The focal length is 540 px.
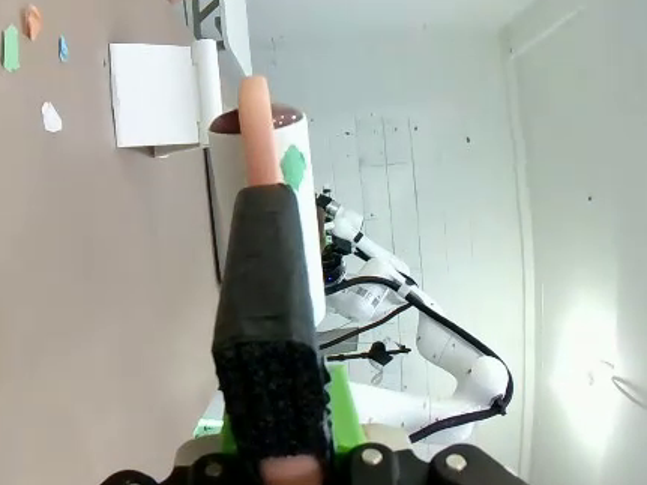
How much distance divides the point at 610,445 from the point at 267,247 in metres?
3.546

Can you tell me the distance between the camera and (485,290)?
434.7cm

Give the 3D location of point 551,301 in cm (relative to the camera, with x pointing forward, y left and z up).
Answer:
(381.2, -171.6, -42.2)

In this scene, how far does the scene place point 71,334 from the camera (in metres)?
0.353

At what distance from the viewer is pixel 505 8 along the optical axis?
366.1 cm

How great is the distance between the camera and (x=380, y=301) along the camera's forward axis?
4.575 ft

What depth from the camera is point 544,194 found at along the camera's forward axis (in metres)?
3.839

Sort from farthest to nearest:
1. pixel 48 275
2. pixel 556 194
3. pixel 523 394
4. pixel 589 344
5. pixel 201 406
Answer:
pixel 523 394, pixel 556 194, pixel 589 344, pixel 201 406, pixel 48 275

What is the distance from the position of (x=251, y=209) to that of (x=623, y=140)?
310.2 cm

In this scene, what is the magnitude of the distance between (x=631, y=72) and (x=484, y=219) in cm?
200.7

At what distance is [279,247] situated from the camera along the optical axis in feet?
0.390

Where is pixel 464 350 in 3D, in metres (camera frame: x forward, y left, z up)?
(1.251, -0.341, -0.255)

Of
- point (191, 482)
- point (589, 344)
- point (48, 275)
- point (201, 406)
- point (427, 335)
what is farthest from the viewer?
point (589, 344)

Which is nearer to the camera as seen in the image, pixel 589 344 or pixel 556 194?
pixel 589 344

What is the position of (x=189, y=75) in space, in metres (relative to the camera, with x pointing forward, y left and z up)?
(0.520, 0.133, 0.170)

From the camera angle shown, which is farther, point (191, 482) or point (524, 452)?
point (524, 452)

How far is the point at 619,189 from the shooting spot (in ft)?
9.101

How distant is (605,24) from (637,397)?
6.835 feet

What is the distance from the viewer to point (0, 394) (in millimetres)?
252

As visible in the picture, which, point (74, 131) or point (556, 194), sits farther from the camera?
point (556, 194)

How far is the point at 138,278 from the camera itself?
0.518 m

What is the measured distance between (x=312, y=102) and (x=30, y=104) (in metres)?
4.146
